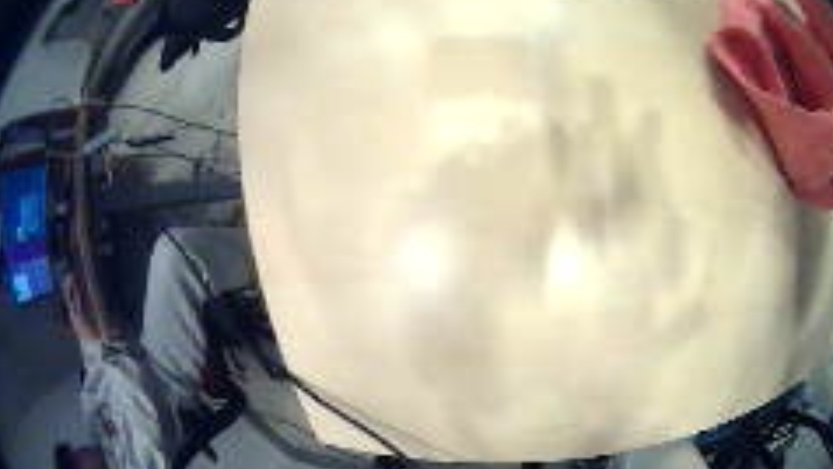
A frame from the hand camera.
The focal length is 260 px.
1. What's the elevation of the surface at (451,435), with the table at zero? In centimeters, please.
0.0 cm
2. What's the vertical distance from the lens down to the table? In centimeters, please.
18.0 cm
